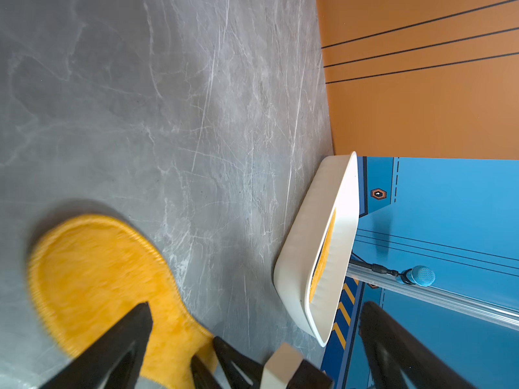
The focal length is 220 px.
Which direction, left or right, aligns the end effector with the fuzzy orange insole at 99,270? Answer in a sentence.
It's left for the fuzzy orange insole at 99,270.
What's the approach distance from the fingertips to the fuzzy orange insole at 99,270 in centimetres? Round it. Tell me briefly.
5 cm more.
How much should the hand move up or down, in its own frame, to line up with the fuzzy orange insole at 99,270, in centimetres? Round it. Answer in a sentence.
Move 3 cm down.
